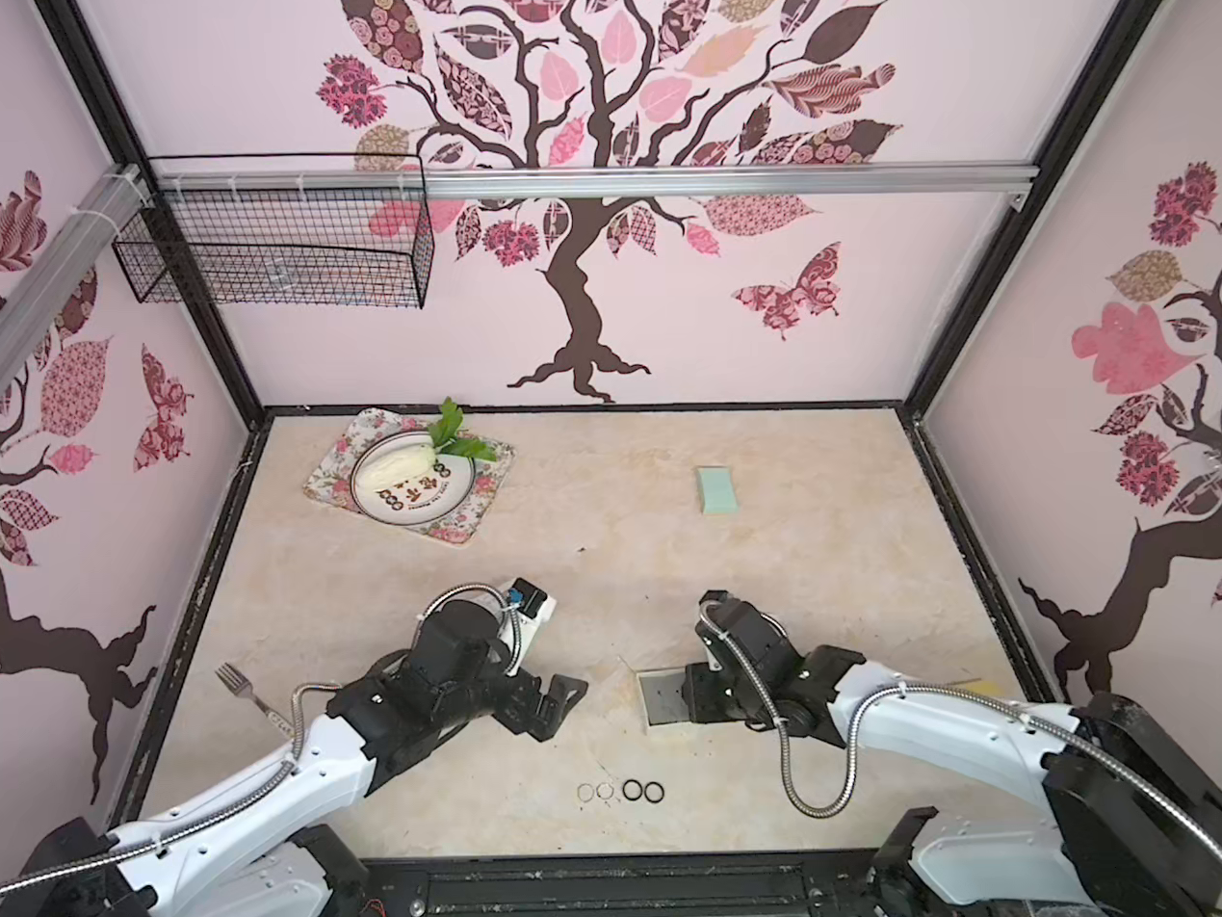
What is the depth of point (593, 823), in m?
0.811
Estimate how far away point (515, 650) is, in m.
0.670
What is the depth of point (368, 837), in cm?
80.1
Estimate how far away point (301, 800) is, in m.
0.507
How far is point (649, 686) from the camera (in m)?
0.880
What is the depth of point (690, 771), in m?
0.853
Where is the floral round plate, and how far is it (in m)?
(402, 479), 1.094 m
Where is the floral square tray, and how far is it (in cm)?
(387, 466), 108.2 cm
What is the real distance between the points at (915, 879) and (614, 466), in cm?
68.6
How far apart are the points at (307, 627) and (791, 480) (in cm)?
77.3
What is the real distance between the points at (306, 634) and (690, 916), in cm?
58.9
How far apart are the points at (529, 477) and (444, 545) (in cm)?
18.5
